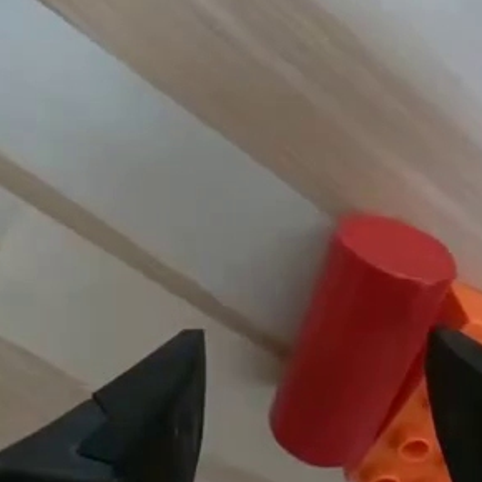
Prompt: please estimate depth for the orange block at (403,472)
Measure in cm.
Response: 14.8

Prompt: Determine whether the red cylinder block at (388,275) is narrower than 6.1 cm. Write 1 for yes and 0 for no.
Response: 1

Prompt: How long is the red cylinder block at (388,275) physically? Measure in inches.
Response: 2.6

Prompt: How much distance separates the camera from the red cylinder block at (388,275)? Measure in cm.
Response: 11.6

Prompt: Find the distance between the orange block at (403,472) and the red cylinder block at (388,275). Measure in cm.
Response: 6.6

